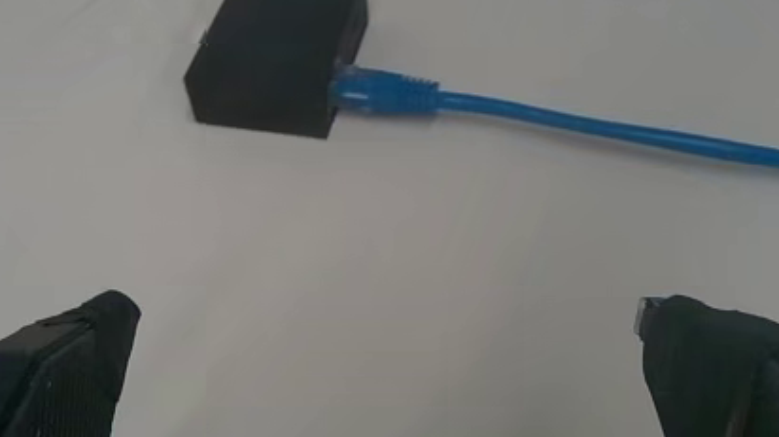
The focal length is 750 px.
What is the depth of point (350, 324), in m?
0.173
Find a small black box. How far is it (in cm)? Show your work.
Pixel: (282, 33)
Edge pixels: (203, 41), (351, 59)
Span in the image = sqrt((351 - 203)^2 + (59 - 41)^2) = 149 px
True span: about 4.4 cm
Depth = focal length * true span / span in the image = 750 * 4.4 / 149 = 22.1 cm
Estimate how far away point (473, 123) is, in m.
0.206
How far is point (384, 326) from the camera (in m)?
0.171
